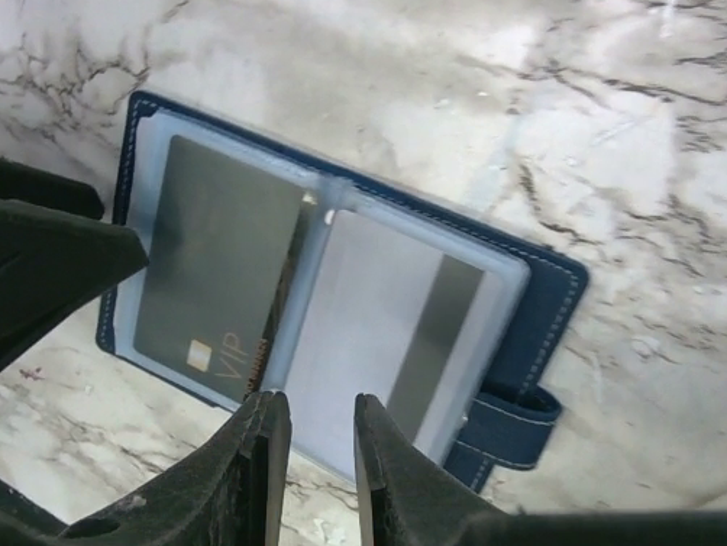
distance, fingertips to the dark card at (230,210): 8.5 cm.
the card holder at (513,409) left/right from fingers: 5.9 cm right.
estimated depth of the card holder at (513,409): 19.3 cm.
